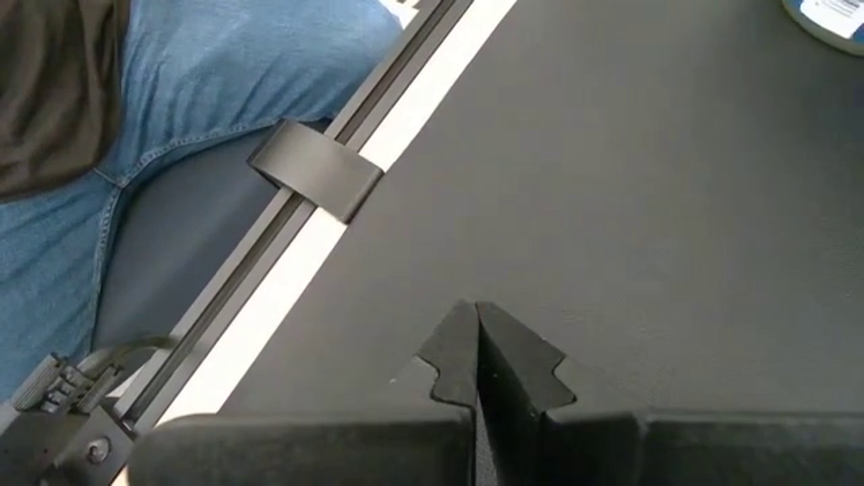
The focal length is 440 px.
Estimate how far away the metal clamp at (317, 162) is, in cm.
17.2
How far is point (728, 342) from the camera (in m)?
0.128
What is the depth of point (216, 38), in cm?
46.5
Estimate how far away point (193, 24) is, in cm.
47.0
